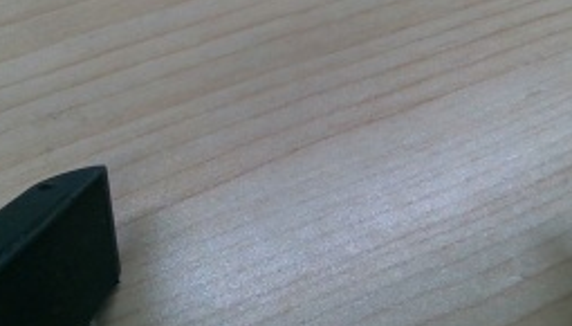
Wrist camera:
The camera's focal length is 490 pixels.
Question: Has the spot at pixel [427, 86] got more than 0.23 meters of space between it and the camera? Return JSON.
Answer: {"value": false}

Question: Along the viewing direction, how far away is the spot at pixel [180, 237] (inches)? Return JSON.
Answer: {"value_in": 4.1}

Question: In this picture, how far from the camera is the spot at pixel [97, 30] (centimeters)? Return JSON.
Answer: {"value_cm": 12.6}

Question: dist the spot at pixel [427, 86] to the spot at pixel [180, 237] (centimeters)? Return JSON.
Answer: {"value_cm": 6.7}

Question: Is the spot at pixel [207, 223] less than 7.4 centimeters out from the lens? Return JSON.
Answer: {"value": false}

